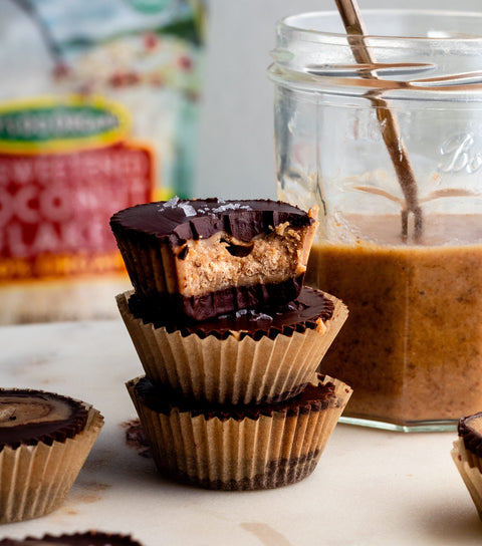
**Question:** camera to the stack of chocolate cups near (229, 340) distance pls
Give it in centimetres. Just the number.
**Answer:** 45

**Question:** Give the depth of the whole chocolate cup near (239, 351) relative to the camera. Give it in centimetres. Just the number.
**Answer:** 45

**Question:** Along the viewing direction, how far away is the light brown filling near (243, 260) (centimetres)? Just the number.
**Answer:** 46

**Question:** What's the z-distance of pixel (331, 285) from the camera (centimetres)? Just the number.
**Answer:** 51

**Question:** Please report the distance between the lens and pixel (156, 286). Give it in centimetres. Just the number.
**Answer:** 46

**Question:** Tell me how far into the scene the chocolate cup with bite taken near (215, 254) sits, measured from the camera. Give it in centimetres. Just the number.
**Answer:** 45

